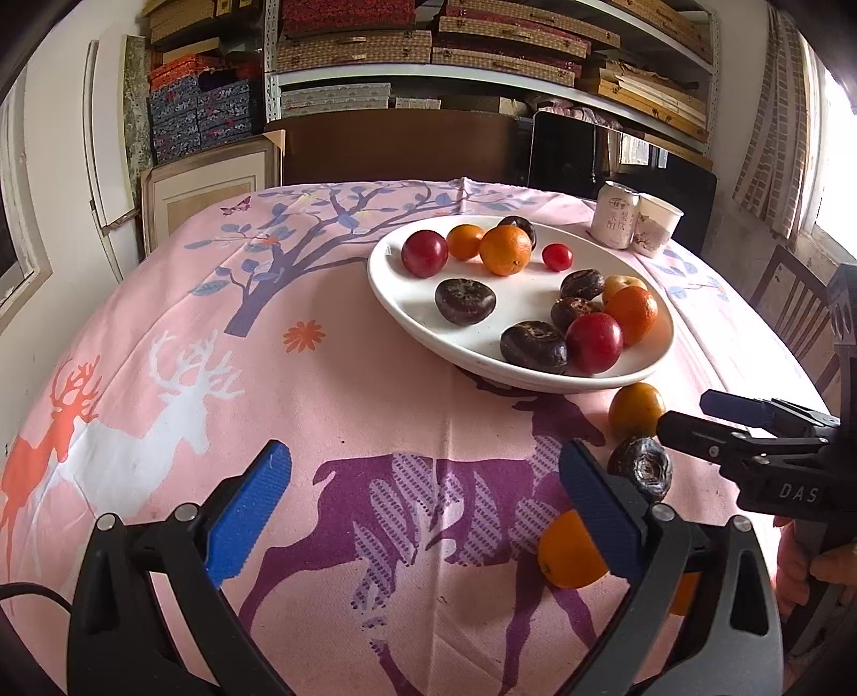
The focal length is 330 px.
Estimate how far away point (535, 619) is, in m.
0.102
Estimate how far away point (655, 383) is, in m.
0.210
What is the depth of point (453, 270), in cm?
29.3
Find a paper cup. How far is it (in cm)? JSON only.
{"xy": [659, 218], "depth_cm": 34.8}
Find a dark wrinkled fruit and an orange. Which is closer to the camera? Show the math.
Dark wrinkled fruit: at (465, 300), depth ~ 21.7 cm
Orange: at (569, 559), depth ~ 10.2 cm
Depths: 10.2 < 21.7
Closer: orange
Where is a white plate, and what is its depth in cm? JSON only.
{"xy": [525, 295], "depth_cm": 27.1}
